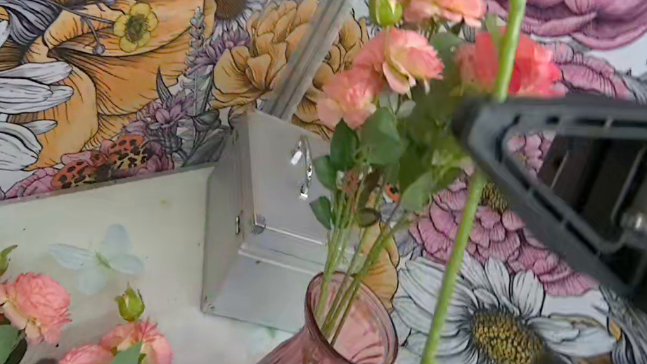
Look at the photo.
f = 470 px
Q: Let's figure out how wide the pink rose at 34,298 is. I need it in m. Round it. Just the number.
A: 0.06
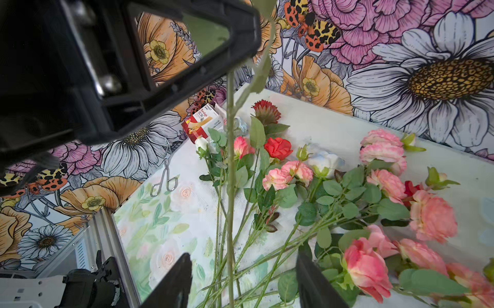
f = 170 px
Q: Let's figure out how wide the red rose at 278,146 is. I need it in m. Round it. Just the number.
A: 0.06
